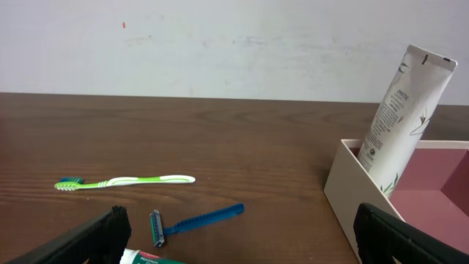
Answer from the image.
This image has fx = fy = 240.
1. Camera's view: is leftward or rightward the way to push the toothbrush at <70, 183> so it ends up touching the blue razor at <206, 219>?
Rightward.
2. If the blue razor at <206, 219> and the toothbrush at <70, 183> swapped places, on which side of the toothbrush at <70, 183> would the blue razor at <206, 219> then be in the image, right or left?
Left.
